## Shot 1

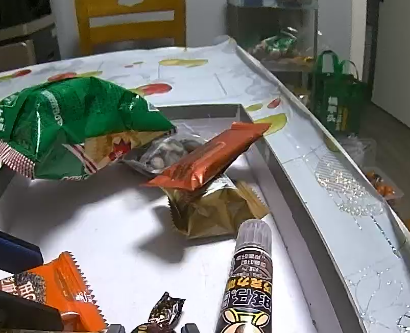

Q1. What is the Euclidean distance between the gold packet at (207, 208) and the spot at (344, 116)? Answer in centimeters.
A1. 157.5 centimeters

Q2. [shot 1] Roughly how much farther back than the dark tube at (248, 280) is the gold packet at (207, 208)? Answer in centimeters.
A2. 4.5 centimeters

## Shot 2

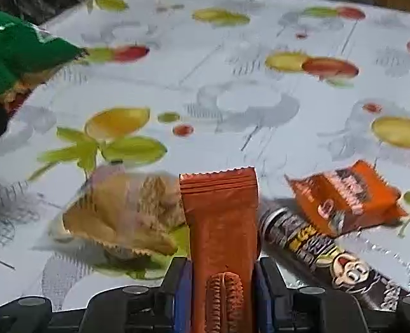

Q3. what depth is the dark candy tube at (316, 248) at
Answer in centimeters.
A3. 25.1 centimeters

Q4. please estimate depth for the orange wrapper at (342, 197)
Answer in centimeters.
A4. 27.8 centimeters

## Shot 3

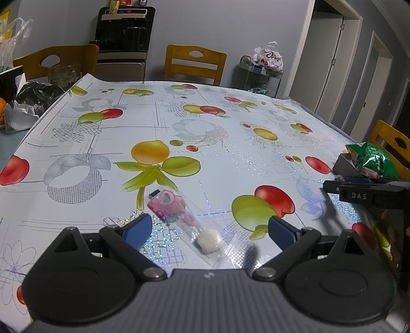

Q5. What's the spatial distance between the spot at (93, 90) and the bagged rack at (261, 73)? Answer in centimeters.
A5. 122.9 centimeters

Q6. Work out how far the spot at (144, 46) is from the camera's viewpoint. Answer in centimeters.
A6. 106.5 centimeters

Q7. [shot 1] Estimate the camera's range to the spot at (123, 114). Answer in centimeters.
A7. 25.9 centimeters

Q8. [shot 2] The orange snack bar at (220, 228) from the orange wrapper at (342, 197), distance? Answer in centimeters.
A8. 14.3 centimeters

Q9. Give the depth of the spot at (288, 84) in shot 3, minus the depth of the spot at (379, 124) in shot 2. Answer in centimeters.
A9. 124.5 centimeters

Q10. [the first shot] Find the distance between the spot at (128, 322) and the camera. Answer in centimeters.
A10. 17.2 centimeters

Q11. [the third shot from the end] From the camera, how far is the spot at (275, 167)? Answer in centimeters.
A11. 24.3 centimeters

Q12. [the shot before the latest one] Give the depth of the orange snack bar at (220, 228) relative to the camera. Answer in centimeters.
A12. 15.8 centimeters

